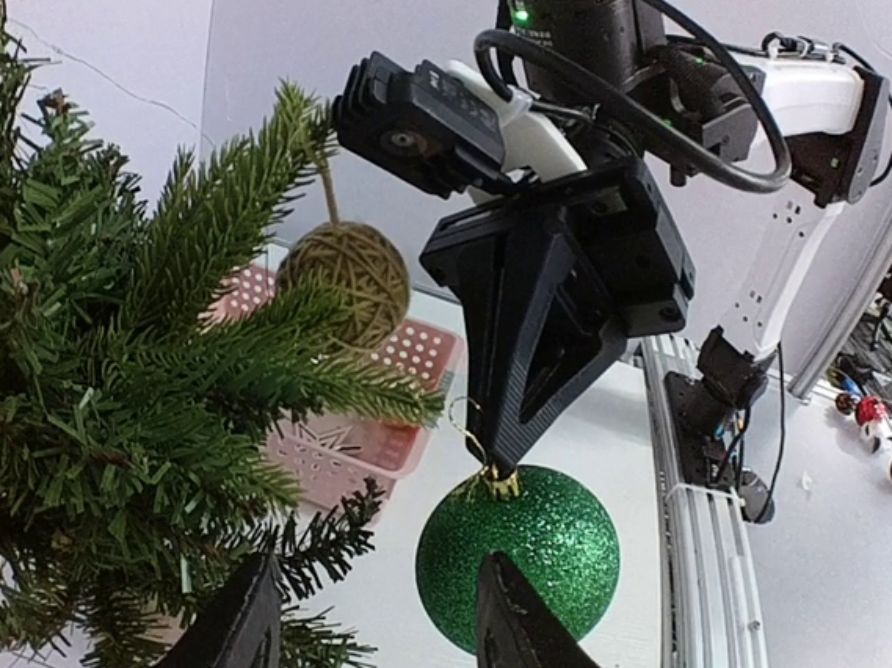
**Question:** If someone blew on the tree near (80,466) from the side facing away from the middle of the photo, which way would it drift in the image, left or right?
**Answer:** Right.

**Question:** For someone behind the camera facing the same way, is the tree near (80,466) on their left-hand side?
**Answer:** Yes.

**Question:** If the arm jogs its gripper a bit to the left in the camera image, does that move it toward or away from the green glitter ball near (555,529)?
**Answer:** Away from.

